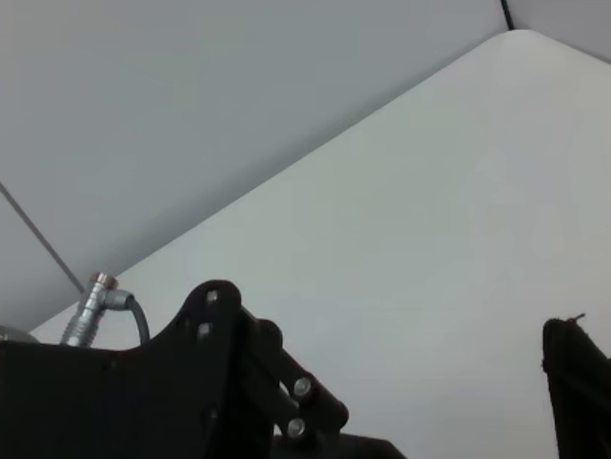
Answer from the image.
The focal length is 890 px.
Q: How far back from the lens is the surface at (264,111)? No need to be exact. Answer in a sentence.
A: The picture puts the surface at (264,111) at a depth of 699 millimeters.
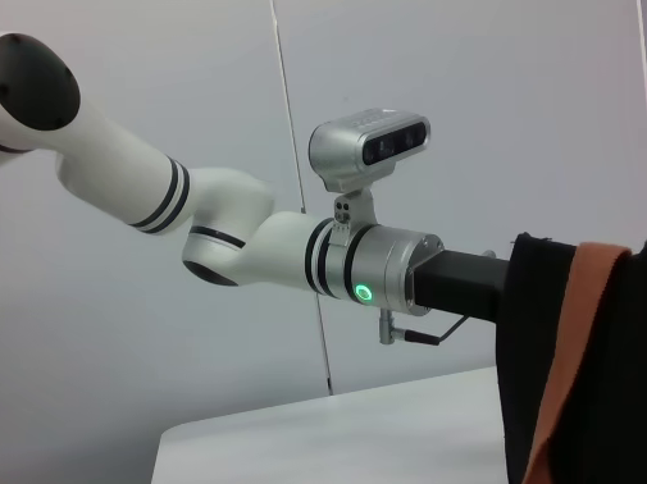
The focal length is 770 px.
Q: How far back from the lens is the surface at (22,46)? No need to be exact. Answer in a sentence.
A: The picture puts the surface at (22,46) at a depth of 491 millimeters.
